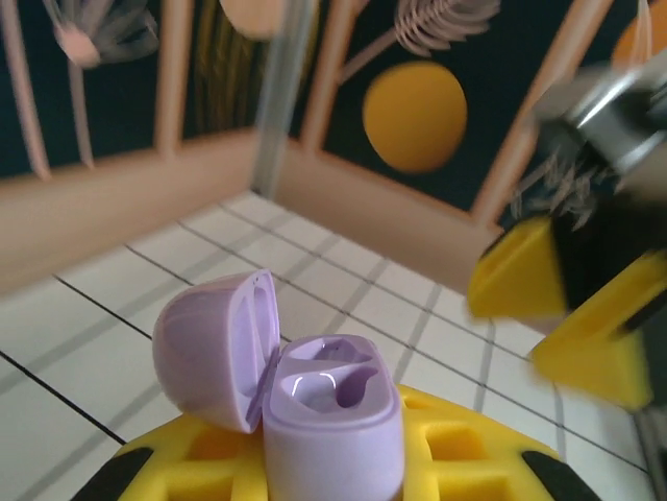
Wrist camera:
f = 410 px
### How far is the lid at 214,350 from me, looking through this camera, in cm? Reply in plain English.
In this image, the depth of the lid at 214,350 is roughly 6.1 cm.

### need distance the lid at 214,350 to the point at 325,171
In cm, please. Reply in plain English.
The direct distance between the lid at 214,350 and the point at 325,171 works out to 76.8 cm.

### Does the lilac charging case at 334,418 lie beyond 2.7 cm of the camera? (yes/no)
Yes.

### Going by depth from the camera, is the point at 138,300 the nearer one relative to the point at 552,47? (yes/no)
Yes.

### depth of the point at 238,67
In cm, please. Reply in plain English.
The range from the camera to the point at 238,67 is 66.2 cm.

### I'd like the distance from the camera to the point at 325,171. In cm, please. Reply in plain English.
The range from the camera to the point at 325,171 is 80.9 cm.

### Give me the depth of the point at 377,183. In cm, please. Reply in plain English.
The estimated depth of the point at 377,183 from the camera is 77.2 cm.

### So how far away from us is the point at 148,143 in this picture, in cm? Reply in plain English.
The point at 148,143 lies at roughly 56.3 cm from the camera.

